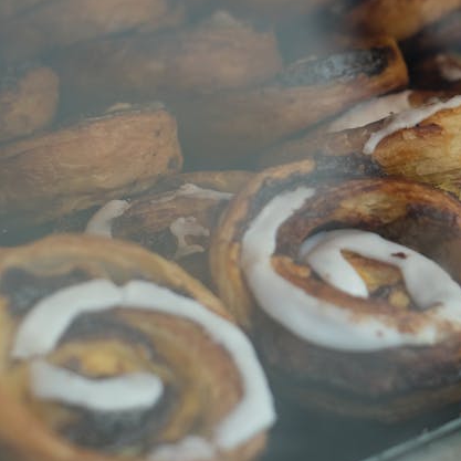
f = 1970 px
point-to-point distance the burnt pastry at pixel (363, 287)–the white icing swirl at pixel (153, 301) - 71 mm
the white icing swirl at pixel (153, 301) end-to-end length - 78 mm
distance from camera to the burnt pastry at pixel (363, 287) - 651 mm
